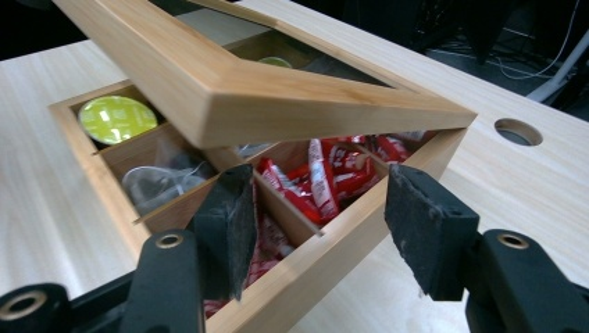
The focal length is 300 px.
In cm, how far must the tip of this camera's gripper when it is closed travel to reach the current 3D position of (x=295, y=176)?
12.1

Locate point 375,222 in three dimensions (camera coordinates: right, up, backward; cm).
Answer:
(5.2, -3.5, -18.9)

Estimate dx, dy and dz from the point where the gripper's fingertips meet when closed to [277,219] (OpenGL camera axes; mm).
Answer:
(-19, -25, -77)

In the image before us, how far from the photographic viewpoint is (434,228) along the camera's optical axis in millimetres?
72

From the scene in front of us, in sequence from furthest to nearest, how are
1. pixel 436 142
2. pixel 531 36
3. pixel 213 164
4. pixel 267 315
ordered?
1. pixel 531 36
2. pixel 213 164
3. pixel 436 142
4. pixel 267 315

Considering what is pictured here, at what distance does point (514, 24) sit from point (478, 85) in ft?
6.564

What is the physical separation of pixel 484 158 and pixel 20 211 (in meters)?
0.435

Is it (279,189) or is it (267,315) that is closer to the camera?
(267,315)

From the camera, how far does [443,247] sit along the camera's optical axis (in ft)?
0.230

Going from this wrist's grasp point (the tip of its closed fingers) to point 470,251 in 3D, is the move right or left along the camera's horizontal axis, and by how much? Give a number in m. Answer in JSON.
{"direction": "right", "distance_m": 0.031}

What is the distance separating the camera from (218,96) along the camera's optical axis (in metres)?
0.064

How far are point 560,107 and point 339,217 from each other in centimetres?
93.2

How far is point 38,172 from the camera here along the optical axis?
11.10 inches

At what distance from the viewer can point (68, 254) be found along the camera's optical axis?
0.744 feet

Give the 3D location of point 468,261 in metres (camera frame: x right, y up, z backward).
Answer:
(0.040, -0.021, -0.068)

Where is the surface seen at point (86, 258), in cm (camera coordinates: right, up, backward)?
(-15.5, -6.9, -22.5)

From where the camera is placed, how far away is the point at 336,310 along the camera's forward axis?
0.204 metres

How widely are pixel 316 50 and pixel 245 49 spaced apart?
0.073 metres

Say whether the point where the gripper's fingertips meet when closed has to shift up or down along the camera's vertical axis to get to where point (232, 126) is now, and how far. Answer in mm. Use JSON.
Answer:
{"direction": "up", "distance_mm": 18}

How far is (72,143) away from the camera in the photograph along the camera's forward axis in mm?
204

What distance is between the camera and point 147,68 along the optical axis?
7.1cm

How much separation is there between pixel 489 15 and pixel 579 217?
5.394 feet

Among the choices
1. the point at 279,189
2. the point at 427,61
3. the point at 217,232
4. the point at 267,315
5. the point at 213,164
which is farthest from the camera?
the point at 427,61

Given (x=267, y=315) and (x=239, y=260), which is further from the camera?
(x=267, y=315)

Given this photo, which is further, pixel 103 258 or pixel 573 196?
pixel 573 196

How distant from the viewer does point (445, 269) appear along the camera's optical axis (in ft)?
0.236
